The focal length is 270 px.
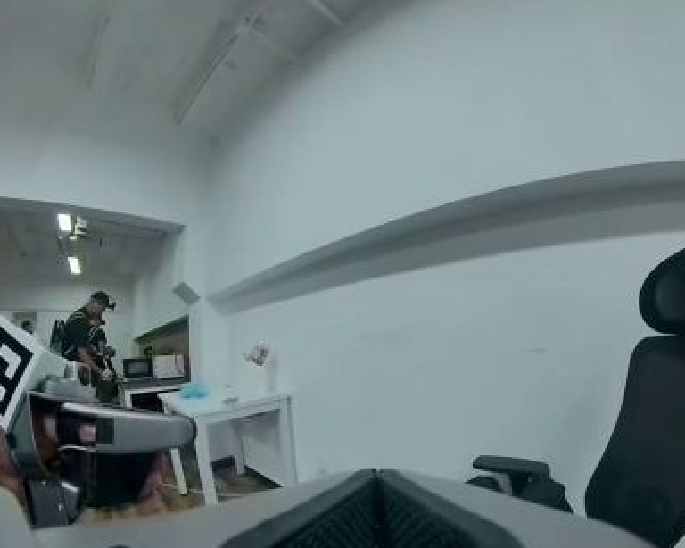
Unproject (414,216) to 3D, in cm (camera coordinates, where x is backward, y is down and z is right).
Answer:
(-92.8, -20.5, 24.8)

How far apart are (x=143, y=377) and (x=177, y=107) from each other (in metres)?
2.591

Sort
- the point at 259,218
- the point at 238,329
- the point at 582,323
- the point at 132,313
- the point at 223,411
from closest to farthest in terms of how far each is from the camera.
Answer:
1. the point at 582,323
2. the point at 223,411
3. the point at 259,218
4. the point at 238,329
5. the point at 132,313

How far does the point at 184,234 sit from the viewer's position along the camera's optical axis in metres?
2.167

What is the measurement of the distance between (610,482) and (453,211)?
0.897 metres

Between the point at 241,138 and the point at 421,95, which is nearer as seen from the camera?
the point at 421,95

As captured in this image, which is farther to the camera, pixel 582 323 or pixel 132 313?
pixel 132 313

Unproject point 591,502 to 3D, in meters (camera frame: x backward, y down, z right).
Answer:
(-0.325, 0.521, 0.583)

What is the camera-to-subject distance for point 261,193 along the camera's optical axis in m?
1.654

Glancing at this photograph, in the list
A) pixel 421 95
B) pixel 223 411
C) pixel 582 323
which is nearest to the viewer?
pixel 582 323

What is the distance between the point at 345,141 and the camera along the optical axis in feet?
3.966

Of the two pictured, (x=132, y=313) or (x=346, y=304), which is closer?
(x=346, y=304)

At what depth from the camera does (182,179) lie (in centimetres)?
221.8

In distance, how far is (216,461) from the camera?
5.639ft

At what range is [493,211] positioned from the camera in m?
0.843

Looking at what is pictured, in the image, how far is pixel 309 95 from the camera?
1.511 meters

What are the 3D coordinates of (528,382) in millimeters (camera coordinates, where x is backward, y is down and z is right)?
(-668, 324, 579)

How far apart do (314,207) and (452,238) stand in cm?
63.8

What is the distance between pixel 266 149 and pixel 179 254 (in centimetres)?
118.1

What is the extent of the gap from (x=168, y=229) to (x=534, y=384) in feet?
8.973

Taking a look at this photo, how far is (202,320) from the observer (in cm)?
203.6

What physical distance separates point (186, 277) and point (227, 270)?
51.4 cm

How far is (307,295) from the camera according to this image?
4.718ft
